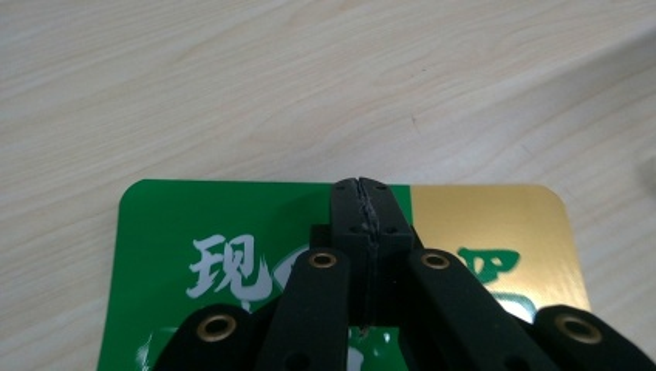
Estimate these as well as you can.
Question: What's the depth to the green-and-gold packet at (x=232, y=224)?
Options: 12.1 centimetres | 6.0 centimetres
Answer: 12.1 centimetres

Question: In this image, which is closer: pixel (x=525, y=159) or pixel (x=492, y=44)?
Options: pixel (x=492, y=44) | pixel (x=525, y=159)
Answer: pixel (x=525, y=159)

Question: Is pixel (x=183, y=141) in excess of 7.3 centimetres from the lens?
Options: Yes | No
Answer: Yes

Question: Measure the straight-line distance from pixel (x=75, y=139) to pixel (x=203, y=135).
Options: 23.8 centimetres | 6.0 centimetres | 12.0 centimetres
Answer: 6.0 centimetres

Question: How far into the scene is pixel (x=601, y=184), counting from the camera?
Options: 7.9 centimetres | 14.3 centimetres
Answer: 14.3 centimetres

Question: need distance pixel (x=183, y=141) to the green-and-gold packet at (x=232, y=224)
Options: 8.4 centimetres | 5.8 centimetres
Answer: 5.8 centimetres

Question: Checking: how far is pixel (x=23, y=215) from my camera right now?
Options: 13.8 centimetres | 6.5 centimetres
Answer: 13.8 centimetres

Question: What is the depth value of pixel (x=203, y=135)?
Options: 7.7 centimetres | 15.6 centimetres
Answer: 15.6 centimetres

